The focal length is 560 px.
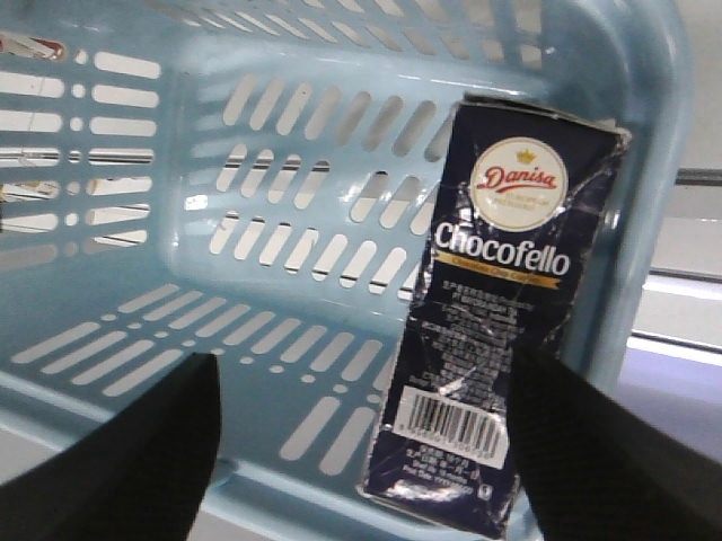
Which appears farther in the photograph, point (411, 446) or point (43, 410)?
point (43, 410)

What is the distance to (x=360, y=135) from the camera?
294mm

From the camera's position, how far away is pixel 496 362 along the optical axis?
0.136m

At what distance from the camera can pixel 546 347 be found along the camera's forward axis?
0.431 ft

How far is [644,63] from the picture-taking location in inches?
5.12

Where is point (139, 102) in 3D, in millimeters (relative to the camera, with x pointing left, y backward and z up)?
(125, -315, 85)

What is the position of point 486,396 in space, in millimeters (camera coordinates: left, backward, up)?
(-31, -139, -36)

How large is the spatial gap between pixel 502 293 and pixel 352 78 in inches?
7.51

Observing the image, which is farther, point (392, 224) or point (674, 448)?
point (392, 224)

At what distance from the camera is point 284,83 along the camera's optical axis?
0.998ft

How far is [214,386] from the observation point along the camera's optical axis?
0.355 ft

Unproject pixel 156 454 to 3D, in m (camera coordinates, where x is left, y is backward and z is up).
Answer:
(0.029, -0.079, -0.029)

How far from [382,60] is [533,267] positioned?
0.185 meters

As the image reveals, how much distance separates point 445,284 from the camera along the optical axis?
0.440ft

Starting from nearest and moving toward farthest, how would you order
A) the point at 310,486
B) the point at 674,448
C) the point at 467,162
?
the point at 674,448 < the point at 467,162 < the point at 310,486

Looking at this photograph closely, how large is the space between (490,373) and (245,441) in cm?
11.0

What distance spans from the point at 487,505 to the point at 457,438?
0.79 inches

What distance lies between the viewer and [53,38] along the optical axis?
0.893 feet

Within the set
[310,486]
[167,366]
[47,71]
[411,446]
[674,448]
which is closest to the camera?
[674,448]

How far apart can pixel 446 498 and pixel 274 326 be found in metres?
0.170

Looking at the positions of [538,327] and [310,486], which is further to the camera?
[310,486]

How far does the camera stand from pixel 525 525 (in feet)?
0.529

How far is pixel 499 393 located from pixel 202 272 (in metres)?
0.245
